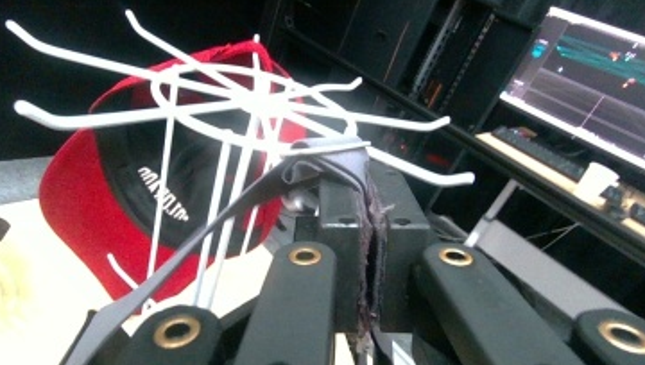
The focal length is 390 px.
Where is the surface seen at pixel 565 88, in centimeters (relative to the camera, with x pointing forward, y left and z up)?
(133.5, -83.4, 32.4)

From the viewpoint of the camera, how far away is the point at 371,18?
1.439 m

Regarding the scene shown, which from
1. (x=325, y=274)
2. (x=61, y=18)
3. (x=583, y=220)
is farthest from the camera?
(x=61, y=18)

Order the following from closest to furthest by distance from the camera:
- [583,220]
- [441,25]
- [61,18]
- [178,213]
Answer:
[178,213] < [583,220] < [61,18] < [441,25]

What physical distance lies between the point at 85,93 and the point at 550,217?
1.903 metres

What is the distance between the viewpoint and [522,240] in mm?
1552

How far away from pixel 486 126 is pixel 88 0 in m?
1.441

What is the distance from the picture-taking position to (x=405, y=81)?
188.3 centimetres

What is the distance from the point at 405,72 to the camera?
185.2 centimetres

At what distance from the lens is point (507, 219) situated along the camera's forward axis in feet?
5.739

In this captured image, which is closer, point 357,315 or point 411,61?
point 357,315

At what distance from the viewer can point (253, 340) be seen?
0.053 metres

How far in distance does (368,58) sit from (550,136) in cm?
73.0

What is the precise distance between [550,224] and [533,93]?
61.4 centimetres

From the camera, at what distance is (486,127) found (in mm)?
1509

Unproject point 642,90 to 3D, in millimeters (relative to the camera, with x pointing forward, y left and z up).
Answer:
(1214, -998, 288)

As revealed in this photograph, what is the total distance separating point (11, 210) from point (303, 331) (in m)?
0.690

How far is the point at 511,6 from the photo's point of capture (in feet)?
5.542

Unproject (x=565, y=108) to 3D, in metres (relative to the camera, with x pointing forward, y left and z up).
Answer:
(1.347, -0.841, 0.258)

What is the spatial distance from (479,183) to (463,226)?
0.887ft

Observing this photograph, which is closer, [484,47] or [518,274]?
[518,274]

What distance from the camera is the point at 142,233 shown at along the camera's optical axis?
392mm
